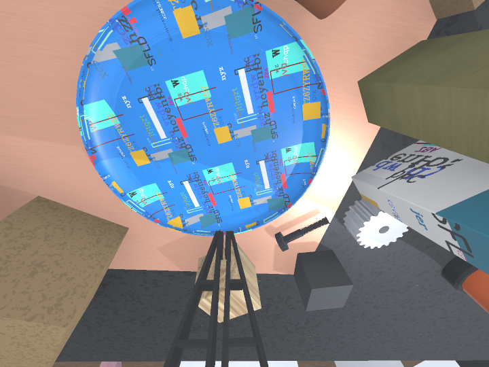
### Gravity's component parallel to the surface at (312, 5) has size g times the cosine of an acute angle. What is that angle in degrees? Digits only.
0

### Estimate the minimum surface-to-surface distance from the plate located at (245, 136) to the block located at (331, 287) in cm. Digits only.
7.7

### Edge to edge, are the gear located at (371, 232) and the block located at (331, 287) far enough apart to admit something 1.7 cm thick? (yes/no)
yes

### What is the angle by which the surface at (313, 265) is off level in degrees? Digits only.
90

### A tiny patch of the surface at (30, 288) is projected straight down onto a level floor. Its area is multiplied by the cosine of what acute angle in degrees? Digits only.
90

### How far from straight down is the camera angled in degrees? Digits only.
31

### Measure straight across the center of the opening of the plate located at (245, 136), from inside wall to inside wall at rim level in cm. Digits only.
16.7

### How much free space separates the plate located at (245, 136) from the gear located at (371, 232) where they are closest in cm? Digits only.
6.5

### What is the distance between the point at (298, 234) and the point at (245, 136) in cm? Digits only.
11.2

